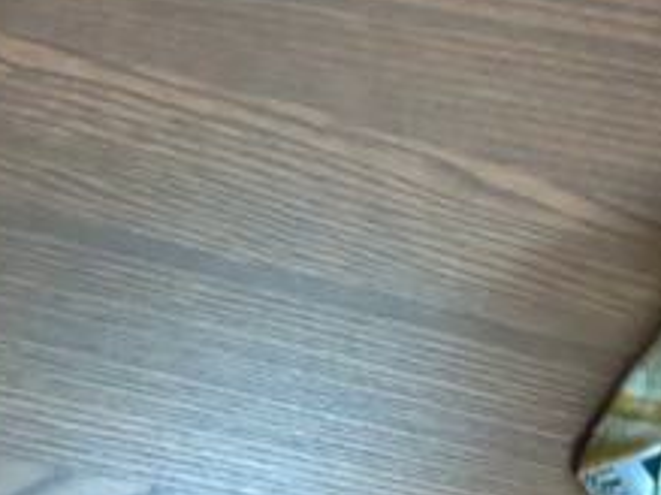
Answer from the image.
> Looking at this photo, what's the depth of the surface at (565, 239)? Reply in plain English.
From the lens, the surface at (565, 239) is about 42.3cm away.
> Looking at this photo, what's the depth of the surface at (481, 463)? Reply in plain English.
From the lens, the surface at (481, 463) is about 37.1cm away.
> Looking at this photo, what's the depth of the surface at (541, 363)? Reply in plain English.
From the lens, the surface at (541, 363) is about 39.6cm away.
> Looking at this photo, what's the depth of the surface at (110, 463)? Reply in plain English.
From the lens, the surface at (110, 463) is about 32.9cm away.
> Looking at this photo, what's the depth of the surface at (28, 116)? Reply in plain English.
From the lens, the surface at (28, 116) is about 37.0cm away.
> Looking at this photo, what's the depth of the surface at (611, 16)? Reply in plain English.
From the lens, the surface at (611, 16) is about 48.2cm away.
